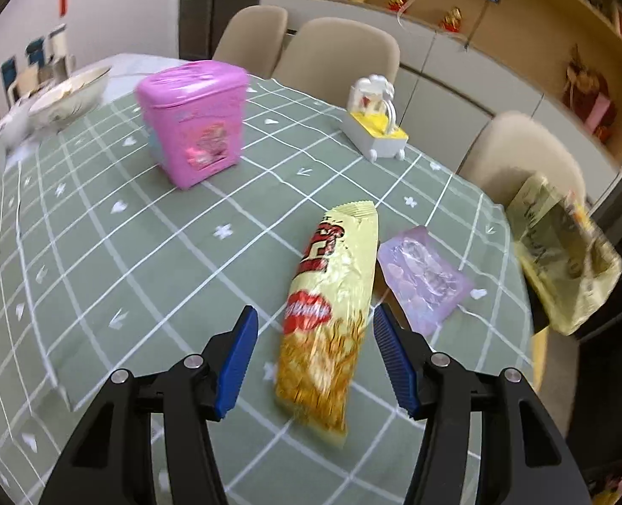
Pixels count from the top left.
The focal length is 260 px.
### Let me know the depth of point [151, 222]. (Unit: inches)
Its depth is about 7.0 inches.

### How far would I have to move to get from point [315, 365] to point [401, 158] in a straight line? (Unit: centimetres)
The distance is about 25.6 centimetres.

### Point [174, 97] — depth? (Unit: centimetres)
Somewhere near 13.0 centimetres.

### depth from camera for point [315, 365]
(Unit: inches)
About 4.6 inches from the camera.

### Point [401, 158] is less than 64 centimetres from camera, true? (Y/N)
Y.

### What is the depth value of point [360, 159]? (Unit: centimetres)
The camera is 26.5 centimetres from point [360, 159].

